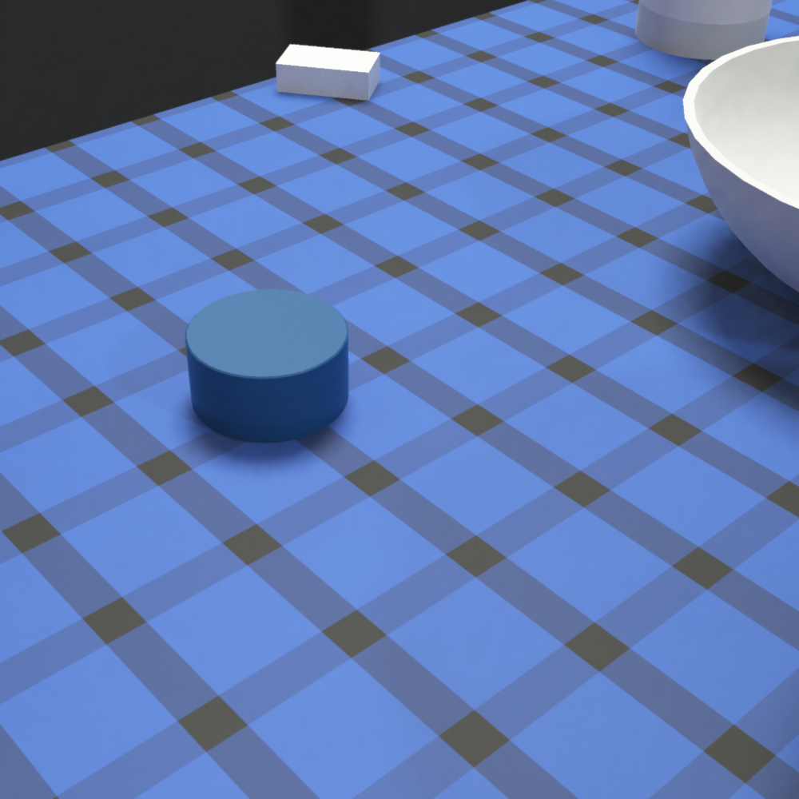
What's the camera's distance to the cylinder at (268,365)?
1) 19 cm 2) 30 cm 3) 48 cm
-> 2
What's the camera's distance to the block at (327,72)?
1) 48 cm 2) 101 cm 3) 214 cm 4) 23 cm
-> 1
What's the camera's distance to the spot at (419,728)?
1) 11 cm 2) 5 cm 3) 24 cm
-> 3
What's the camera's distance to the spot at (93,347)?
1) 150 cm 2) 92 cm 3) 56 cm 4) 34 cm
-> 4
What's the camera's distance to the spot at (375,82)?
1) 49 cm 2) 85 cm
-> 1
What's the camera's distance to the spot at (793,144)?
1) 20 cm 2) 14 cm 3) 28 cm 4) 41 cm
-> 4
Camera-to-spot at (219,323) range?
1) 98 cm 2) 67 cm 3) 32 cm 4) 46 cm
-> 3
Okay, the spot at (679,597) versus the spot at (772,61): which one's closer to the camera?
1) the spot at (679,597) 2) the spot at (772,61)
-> 1
